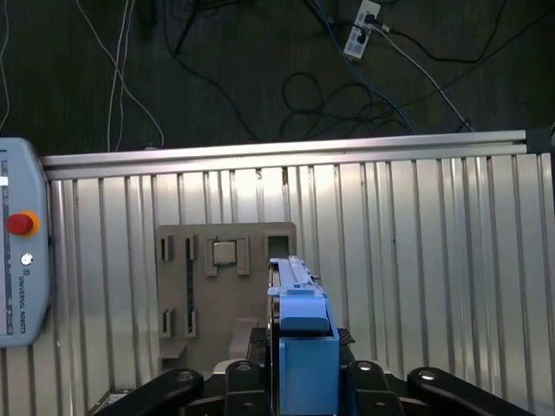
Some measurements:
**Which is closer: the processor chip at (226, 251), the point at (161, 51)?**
The processor chip at (226, 251).

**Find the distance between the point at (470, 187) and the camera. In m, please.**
Around 0.532 meters.

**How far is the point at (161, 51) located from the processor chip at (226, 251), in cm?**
Around 116.7 centimeters.

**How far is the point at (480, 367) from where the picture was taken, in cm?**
Around 52.7 centimeters.

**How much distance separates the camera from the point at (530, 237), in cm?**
Around 53.2 centimeters.

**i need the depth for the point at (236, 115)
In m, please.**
Around 1.365 meters.

